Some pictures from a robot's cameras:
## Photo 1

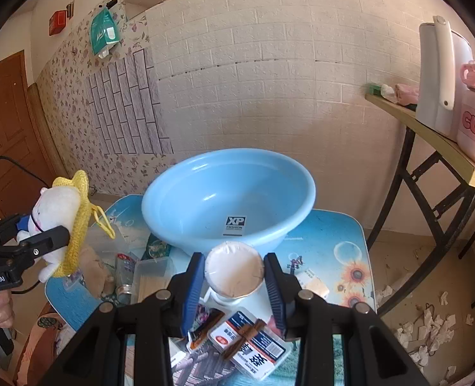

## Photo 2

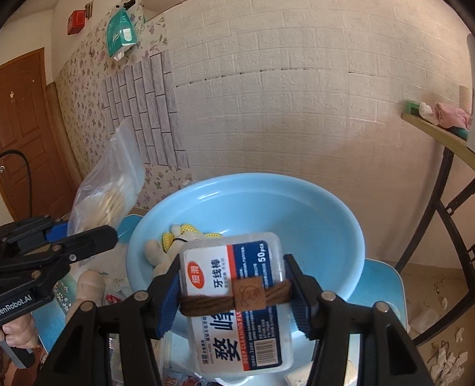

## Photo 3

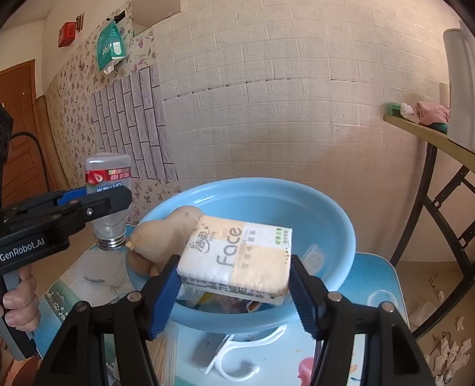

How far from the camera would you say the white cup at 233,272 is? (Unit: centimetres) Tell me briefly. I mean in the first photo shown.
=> Depth: 11.0 cm.
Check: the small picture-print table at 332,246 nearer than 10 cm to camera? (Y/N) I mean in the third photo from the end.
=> N.
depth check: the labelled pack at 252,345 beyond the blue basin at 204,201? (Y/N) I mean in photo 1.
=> N.
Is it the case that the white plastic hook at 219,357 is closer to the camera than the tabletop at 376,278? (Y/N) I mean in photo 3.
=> Y.
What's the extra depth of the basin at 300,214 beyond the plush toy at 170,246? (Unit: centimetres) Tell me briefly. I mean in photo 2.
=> Estimated 4.7 cm.
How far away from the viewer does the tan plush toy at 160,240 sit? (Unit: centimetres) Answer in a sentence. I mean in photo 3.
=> The tan plush toy at 160,240 sits about 13.6 cm away.
